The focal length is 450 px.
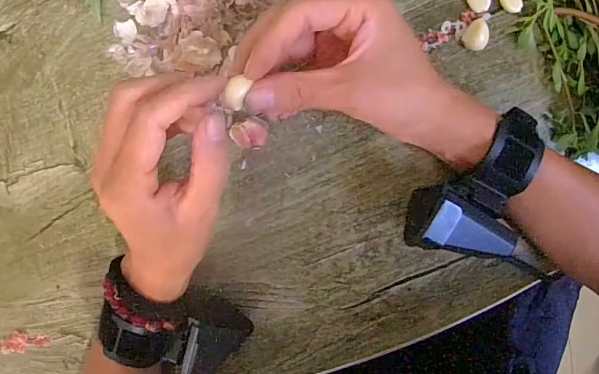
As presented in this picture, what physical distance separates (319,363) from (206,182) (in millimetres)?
184

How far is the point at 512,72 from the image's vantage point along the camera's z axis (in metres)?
0.289

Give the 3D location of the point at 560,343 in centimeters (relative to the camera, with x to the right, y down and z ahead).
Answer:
(35.5, 22.9, 50.7)

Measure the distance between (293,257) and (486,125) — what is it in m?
0.155

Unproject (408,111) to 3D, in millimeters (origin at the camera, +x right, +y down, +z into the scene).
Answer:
(60, -39, 238)

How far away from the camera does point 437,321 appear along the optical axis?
1.046 ft

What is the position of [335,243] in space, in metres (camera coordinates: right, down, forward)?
(0.026, 0.040, 0.313)

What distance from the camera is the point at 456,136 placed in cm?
24.2

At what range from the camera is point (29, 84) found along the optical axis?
307mm

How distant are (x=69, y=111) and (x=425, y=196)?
26.2cm

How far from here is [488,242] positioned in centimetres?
26.5

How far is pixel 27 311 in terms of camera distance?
0.337m

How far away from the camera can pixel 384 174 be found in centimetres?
30.4

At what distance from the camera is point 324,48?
10.04 inches

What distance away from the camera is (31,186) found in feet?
1.047

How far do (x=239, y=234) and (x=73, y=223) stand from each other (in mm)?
134
